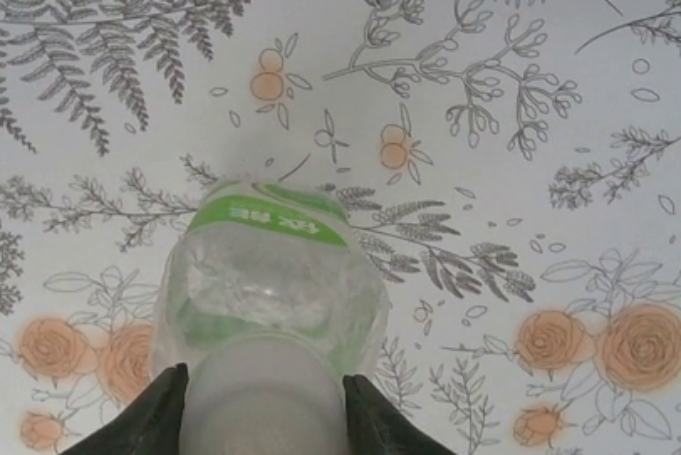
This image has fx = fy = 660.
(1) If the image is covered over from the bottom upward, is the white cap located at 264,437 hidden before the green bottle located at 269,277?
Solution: yes
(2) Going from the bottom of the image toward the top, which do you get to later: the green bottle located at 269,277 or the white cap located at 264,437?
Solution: the green bottle
